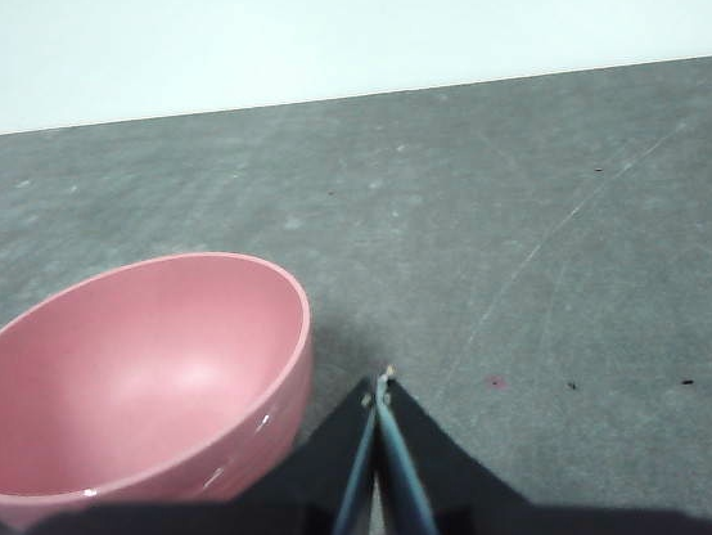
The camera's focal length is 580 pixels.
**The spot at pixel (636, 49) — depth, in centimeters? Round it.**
67

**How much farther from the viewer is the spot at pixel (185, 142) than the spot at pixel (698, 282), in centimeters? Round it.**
36

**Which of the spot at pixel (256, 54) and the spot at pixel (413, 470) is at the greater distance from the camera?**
spot at pixel (256, 54)

